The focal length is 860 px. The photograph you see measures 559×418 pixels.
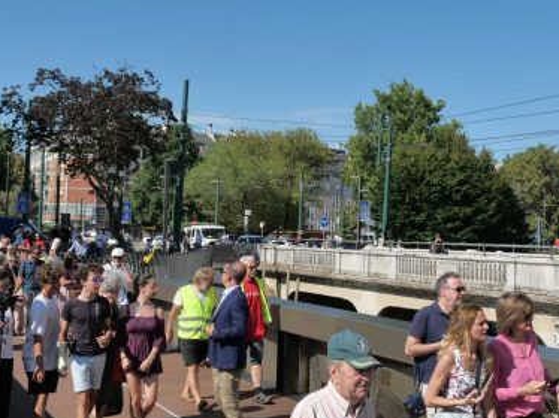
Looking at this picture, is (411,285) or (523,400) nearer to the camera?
(523,400)

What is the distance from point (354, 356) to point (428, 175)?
60953 mm

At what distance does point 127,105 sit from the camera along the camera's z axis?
3343cm

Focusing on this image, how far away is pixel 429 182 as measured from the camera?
207 ft

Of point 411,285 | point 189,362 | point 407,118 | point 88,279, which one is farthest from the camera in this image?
point 407,118

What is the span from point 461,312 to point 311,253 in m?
32.3

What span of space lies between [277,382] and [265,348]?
0.58 meters

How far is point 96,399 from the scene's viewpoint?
8002 millimetres

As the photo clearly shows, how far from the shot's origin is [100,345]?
7756 millimetres

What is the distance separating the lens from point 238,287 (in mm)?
8012

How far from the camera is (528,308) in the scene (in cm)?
494

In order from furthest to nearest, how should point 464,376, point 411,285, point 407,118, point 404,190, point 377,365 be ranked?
point 407,118 > point 404,190 > point 411,285 > point 464,376 > point 377,365

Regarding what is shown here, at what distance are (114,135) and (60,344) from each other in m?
26.1

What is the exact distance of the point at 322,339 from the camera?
9.02 m

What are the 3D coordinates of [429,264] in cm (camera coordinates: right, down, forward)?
(505, 189, 2865)

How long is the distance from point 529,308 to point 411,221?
59310mm

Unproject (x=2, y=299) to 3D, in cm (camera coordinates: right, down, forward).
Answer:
(-237, 78, 763)

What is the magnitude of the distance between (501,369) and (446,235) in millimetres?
59915

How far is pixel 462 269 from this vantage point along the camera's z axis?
26.0 m

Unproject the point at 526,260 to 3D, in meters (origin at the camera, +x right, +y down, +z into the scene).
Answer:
(7.00, 1.46, 23.89)

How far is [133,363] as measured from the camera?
8.20m

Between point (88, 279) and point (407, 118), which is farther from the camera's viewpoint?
point (407, 118)

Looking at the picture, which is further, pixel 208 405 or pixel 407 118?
pixel 407 118
